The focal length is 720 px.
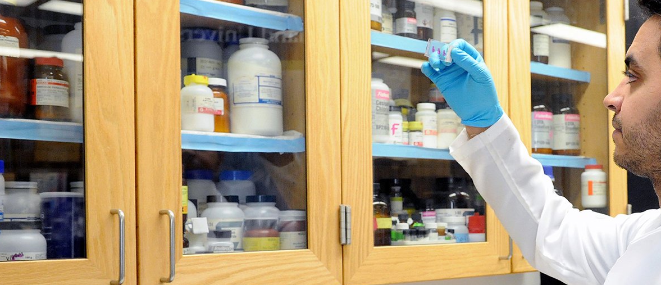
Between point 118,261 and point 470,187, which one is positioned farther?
point 470,187

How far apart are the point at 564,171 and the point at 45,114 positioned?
157cm

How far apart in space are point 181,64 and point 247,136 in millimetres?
227

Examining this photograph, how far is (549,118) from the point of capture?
2171 mm

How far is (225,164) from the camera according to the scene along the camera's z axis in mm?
1505

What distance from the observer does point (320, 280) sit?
1.55 m

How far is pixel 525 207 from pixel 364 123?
0.48 meters

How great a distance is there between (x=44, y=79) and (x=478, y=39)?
1134 mm

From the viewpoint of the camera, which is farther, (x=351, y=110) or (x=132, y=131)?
(x=351, y=110)

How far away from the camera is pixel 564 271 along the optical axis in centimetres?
178

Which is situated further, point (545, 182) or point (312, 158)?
point (545, 182)

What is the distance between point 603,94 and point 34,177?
1748mm

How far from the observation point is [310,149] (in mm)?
1545

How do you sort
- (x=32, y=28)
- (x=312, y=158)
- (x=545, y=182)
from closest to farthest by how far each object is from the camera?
(x=32, y=28) < (x=312, y=158) < (x=545, y=182)

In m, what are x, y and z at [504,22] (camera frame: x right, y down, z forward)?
(0.48, -0.33, 1.97)

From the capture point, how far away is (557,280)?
2.72 metres

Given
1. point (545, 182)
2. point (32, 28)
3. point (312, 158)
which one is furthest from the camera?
point (545, 182)

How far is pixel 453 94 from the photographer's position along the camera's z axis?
1725mm

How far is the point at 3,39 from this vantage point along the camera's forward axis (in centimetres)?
124

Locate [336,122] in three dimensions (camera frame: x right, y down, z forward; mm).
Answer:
(14, -45, 1593)

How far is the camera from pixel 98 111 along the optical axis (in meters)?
1.25

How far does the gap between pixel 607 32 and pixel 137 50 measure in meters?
1.58

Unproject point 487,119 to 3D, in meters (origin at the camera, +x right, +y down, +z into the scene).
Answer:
(0.38, -0.06, 1.73)
